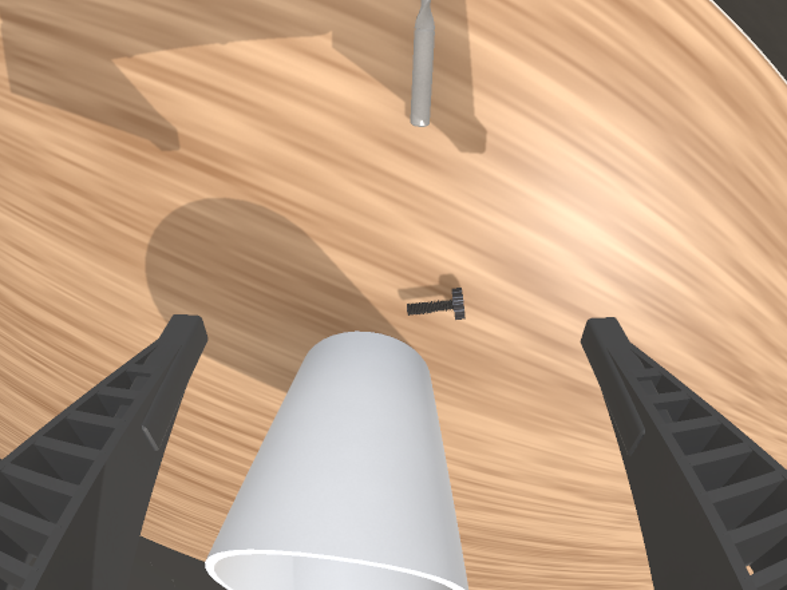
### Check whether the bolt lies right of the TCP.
yes

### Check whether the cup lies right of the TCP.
no

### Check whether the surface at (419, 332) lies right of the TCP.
yes

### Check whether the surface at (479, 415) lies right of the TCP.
yes

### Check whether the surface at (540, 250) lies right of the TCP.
yes

